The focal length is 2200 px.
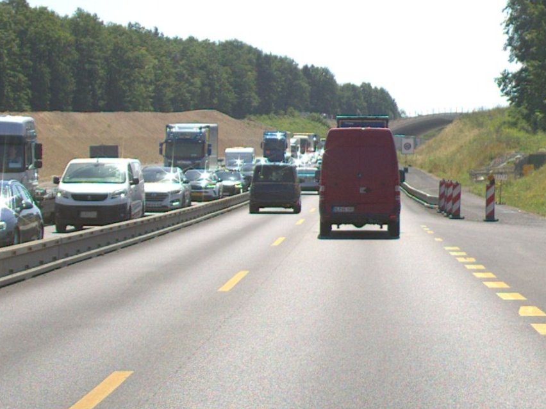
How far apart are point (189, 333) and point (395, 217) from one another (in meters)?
30.9

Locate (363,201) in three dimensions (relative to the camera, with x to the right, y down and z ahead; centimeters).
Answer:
(212, -7, 5174)

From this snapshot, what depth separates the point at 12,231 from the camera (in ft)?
118

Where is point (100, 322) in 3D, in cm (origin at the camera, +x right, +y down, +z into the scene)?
(-177, 121, 2274)

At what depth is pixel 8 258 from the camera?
28.9m

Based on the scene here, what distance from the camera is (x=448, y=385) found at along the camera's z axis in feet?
53.1

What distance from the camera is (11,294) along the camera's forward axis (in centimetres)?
2778

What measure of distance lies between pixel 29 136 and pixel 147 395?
1742 inches

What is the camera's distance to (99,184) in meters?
56.5

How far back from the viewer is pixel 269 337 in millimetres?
20830

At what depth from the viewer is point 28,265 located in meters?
30.9

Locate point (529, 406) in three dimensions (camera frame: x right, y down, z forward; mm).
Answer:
(1748, 1372, 14913)

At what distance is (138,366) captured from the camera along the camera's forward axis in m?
17.8

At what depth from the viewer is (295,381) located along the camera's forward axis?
54.0 ft
